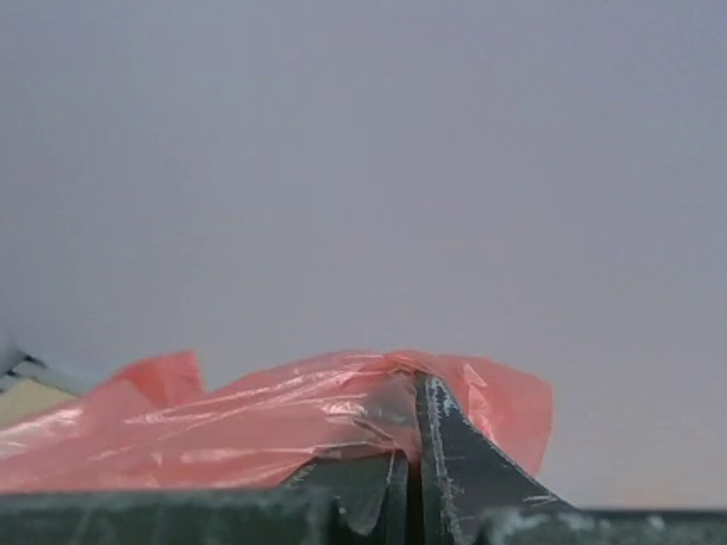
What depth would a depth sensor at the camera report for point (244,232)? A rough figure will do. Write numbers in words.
Sixty-three centimetres.
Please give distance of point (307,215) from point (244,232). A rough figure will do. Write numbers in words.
Eight centimetres.
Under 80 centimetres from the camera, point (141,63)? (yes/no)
Yes.
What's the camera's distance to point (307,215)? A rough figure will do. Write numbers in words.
Fifty-nine centimetres.
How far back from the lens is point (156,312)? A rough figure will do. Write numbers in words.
Seventy-five centimetres.
